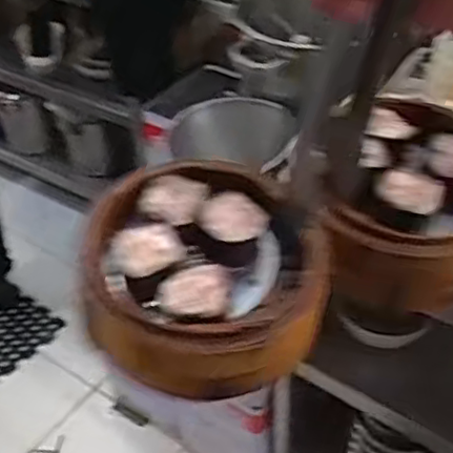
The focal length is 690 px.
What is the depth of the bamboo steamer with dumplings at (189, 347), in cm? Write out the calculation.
Edges: (78, 280), (328, 280)
Physical size ≈ 14.5 cm
Size in the image = 328 − 78 = 250 px
Distance from the camera = focal length × physical size ÷ size in the image = 690 × 14.5 ÷ 250 = 40.0 cm
